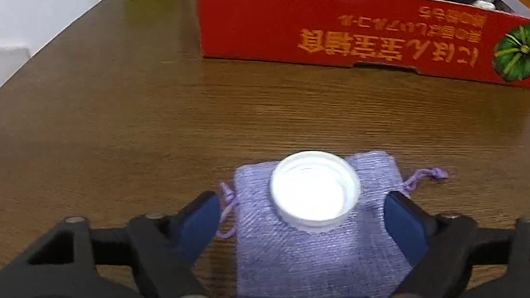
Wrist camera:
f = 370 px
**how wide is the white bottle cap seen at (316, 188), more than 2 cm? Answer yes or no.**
Yes.

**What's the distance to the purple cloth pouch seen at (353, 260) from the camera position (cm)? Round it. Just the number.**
15

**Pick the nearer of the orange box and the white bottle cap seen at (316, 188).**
white bottle cap

